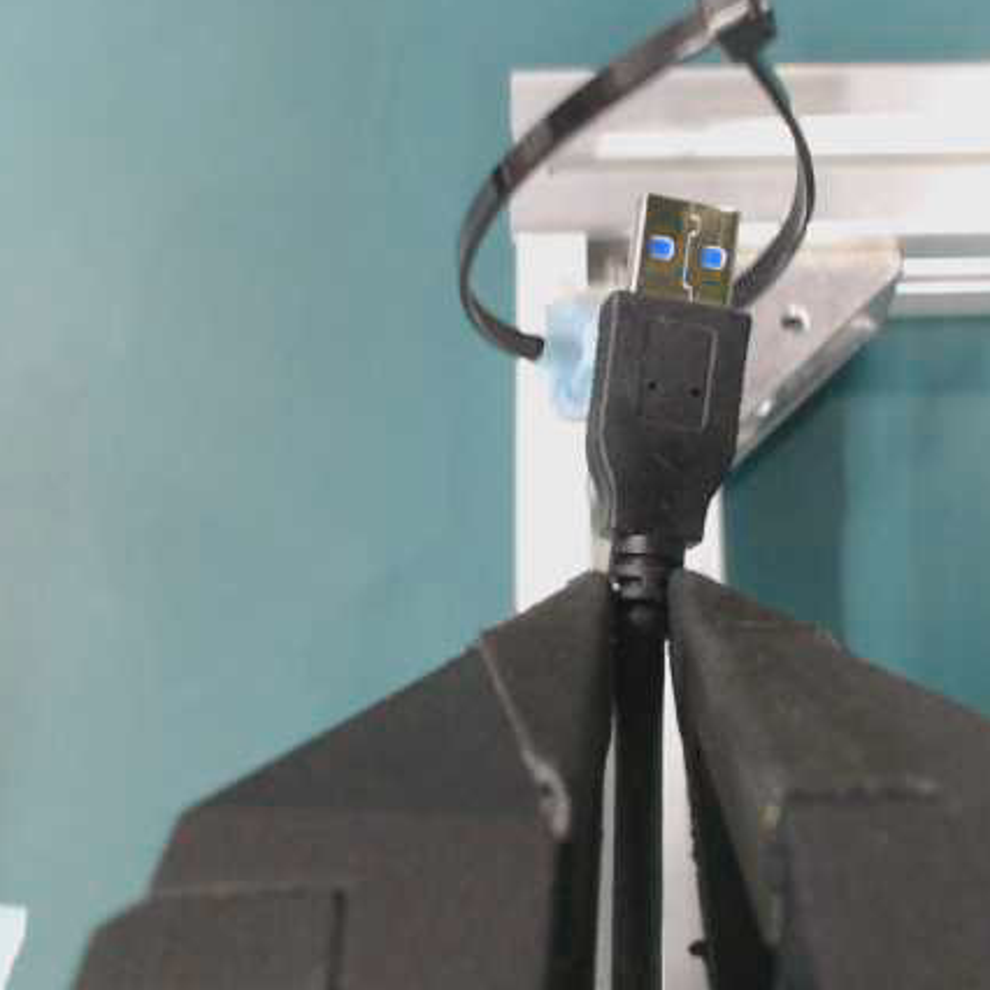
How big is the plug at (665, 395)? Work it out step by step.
True size ≈ 4.3 cm
Edges: (640, 598), (690, 204)
Apparent size = √((690 − 640)² + (598 − 204)²) = 397 px
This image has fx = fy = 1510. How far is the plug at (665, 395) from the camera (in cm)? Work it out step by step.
Distance from the camera = focal length × true size / apparent size = 1510 × 4.3 / 397 = 16.4 cm
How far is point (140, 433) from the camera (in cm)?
24.2
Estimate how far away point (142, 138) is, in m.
0.26
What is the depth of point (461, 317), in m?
0.25
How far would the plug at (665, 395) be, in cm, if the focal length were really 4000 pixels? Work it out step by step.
Distance from the camera = focal length × true size / apparent size = 4000 × 4.3 / 397 = 43.3 cm
